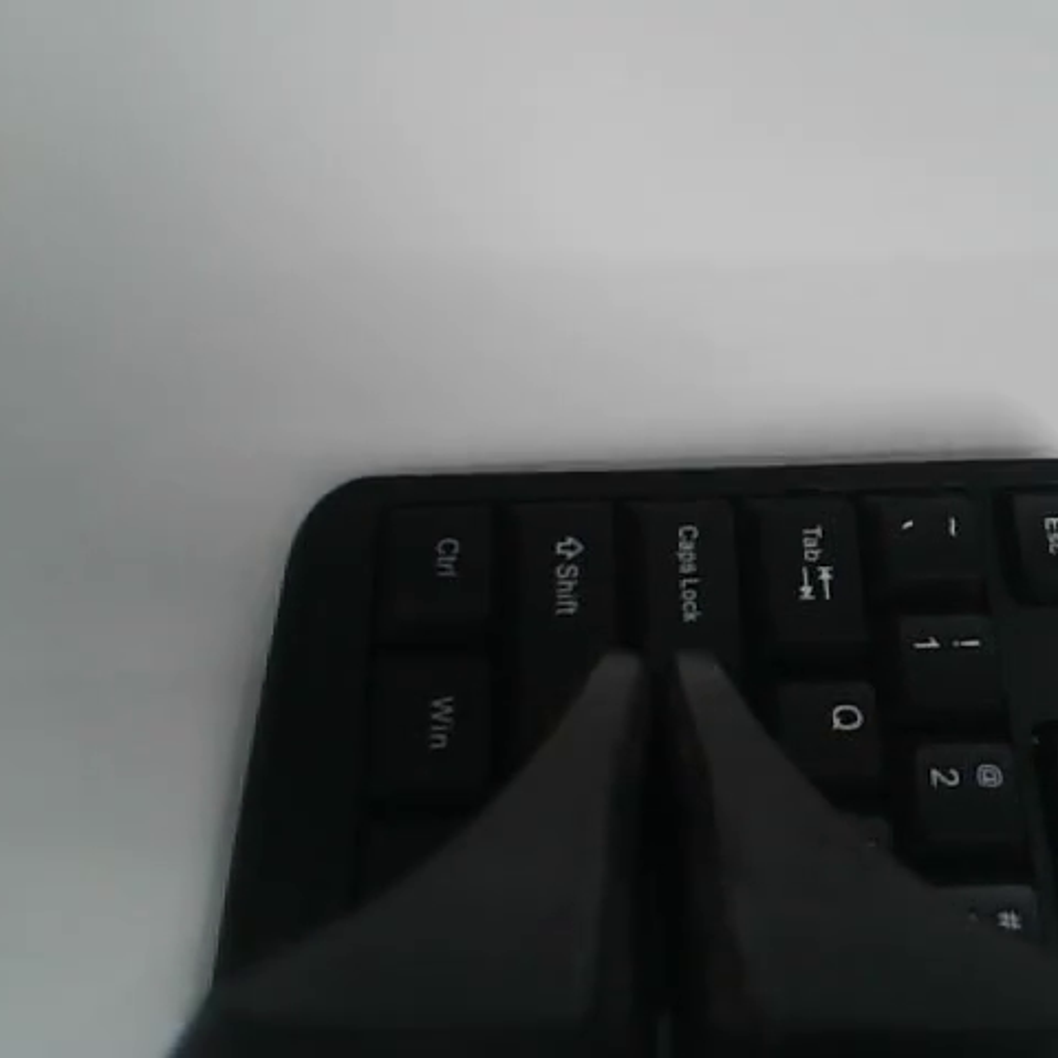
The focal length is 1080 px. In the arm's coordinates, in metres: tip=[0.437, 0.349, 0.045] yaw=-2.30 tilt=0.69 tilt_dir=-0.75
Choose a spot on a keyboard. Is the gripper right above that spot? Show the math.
Keyboard: pixel (955, 638)
Where the gripper would land: (634, 811)
Offset right in the image ~ 0.047 m
Offset up in the image ~ 0.025 m
Image right, in the arm's axes = (cos(yaw), sin(yaw)) = (cos(-2.30), sin(-2.30)) = (-0.666, -0.746)
Image up, in the arm's axes = (-sin(yaw), cos(yaw)) = (0.746, -0.666)
Move = offset right * image right + offset up * image up = 0.047 * (-0.666, -0.746) + 0.025 * (0.746, -0.666) = (-0.013, -0.052) m
Goal = tip + move = (0.437, 0.349) + (-0.013, -0.052) = (0.424, 0.297) m
Length of the move = sqrt((-0.013)**2 + (-0.052)**2) = 0.054 m
Lined up (within 0.02 m)? 0.054 >= 0.02, so no
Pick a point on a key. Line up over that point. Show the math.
Key: pixel (435, 552)
Where the gripper would land: (634, 811)
Offset right in the image ~ -0.032 m
Offset up in the image ~ 0.037 m
Image right, in the arm's axes = (cos(yaw), sin(yaw)) = (cos(-2.30), sin(-2.30)) = (-0.666, -0.746)
Image up, in the arm's axes = (-sin(yaw), cos(yaw)) = (0.746, -0.666)
Move = offset right * image right + offset up * image up = -0.032 * (-0.666, -0.746) + 0.037 * (0.746, -0.666) = (0.049, -0.001) m
Goal = tip + move = (0.437, 0.349) + (0.049, -0.001) = (0.486, 0.348) m
Length of the move = sqrt(0.049**2 + (-0.001)**2) = 0.049 m
Lined up to begin with (within 0.02 m)? 0.049 >= 0.02, so no
